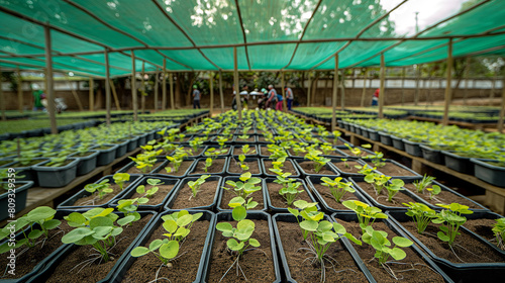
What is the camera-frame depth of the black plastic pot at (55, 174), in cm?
177.6
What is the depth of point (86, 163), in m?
2.11
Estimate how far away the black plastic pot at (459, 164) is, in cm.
207.8
